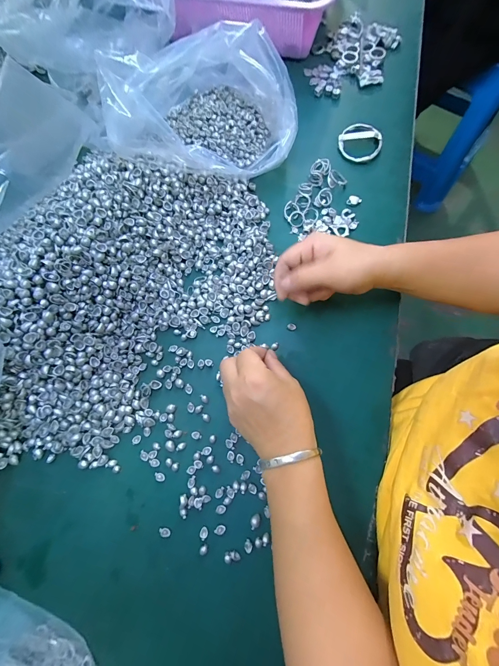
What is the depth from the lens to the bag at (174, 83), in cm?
37.4
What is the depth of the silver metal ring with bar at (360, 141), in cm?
40.8
